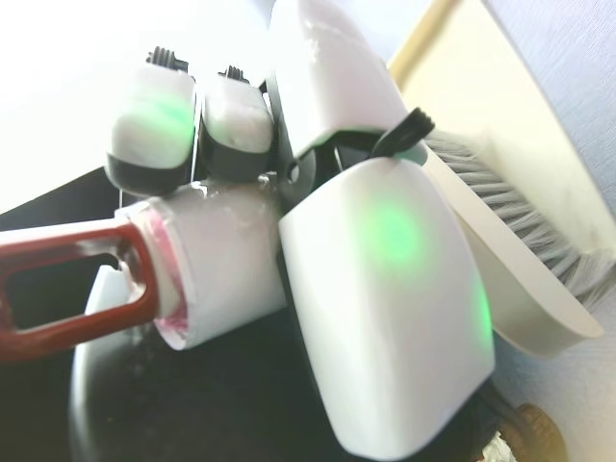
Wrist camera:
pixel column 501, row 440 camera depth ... 0.278 metres
